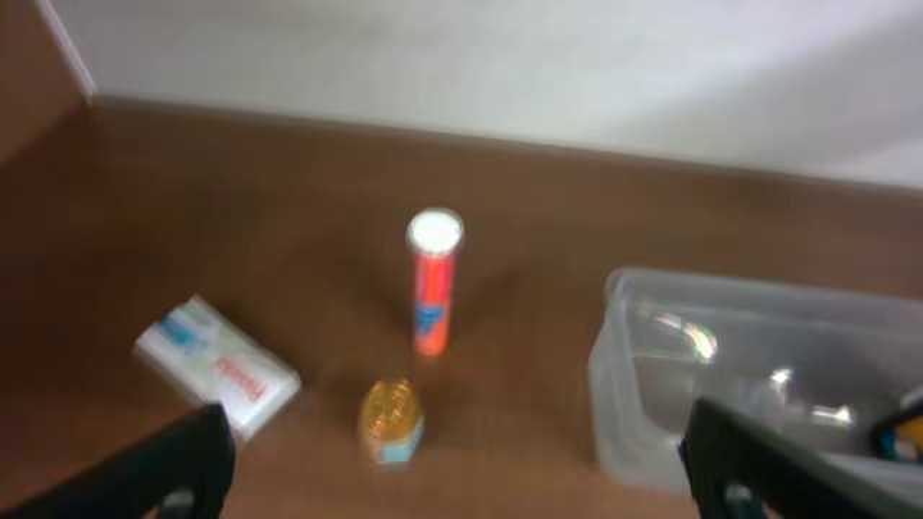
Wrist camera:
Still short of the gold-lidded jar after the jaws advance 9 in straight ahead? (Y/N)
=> N
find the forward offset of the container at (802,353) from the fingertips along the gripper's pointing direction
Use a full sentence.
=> Along the gripper's pointing direction, the container at (802,353) lies ahead of the fingertips by 9.6 in.
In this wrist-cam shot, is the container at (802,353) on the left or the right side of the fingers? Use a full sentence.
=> Relative to the gripper, the container at (802,353) is on the right.
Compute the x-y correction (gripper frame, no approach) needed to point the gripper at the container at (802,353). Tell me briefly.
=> Go 11.2 in right and 6.6 in down.
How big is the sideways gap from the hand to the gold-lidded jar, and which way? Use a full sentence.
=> For the fingers to line up with the gold-lidded jar, the hand should shift 1.8 in left.
